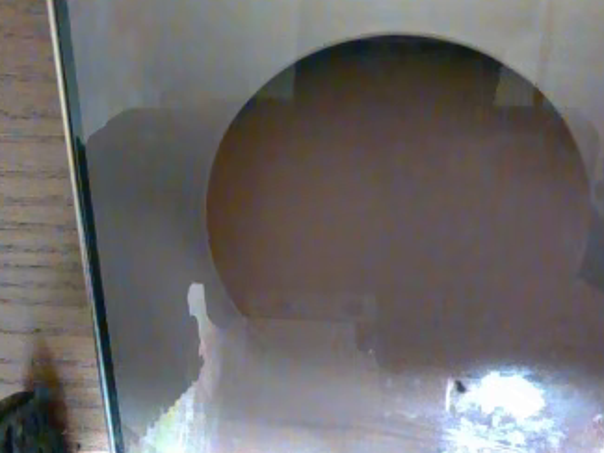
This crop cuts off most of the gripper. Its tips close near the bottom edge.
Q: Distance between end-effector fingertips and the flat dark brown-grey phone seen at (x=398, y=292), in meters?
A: 0.028 m.
